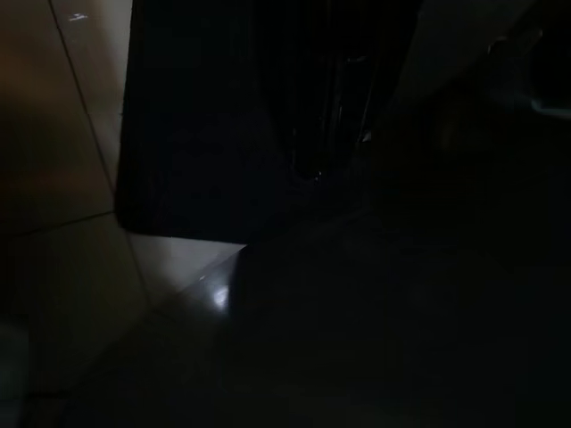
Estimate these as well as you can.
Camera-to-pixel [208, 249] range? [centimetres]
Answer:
approx. 62.5cm
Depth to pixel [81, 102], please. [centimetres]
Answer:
approx. 56.6cm
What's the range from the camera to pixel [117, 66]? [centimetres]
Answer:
approx. 56.8cm
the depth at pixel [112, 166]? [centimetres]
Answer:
approx. 58.7cm
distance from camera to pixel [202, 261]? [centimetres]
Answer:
approx. 62.7cm
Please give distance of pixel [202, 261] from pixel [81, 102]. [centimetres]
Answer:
approx. 33.0cm
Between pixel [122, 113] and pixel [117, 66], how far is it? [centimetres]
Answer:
approx. 7.5cm
